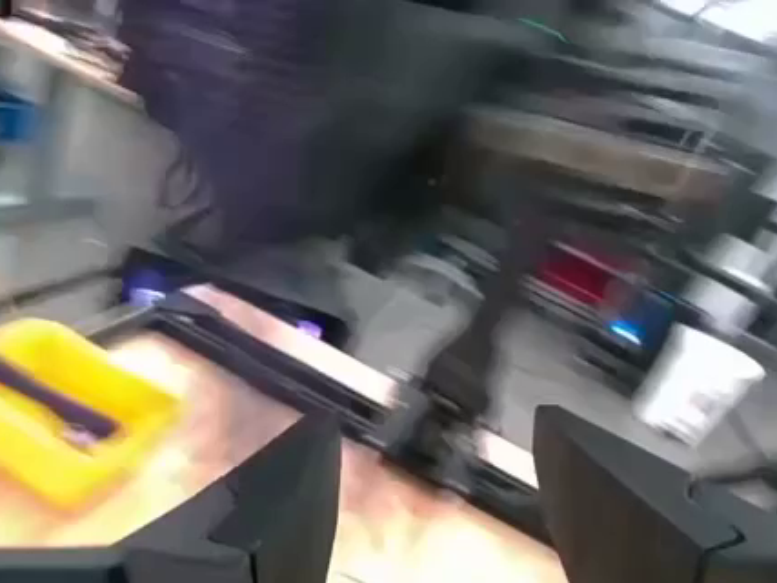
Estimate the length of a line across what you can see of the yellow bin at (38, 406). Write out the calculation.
True span ≈ 12.5 cm
Edges: (0, 468), (82, 338)
Apparent span = √((82 - 0)² + (468 - 338)²) = 154 px
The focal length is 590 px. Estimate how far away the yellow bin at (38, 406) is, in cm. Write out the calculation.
Depth = focal length × true span / apparent span = 590 × 12.5 / 154 = 47.9 cm
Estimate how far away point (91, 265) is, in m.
2.603
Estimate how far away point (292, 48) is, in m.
0.161
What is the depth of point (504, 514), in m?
0.690
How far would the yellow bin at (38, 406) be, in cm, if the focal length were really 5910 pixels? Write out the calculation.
Depth = focal length × true span / apparent span = 5910 × 12.5 / 154 = 479.7 cm
